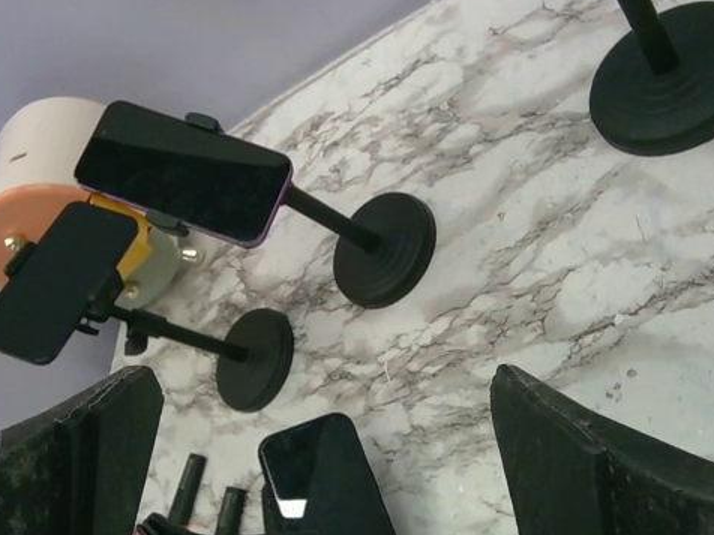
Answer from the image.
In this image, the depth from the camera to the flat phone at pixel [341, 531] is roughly 41 cm.
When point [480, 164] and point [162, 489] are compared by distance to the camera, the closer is point [480, 164].
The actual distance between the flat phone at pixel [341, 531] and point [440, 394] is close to 13 cm.
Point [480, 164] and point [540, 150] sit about 6 cm from each other.
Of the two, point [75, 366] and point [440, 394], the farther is point [75, 366].
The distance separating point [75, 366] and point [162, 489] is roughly 32 cm.
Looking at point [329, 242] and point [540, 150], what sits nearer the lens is point [540, 150].
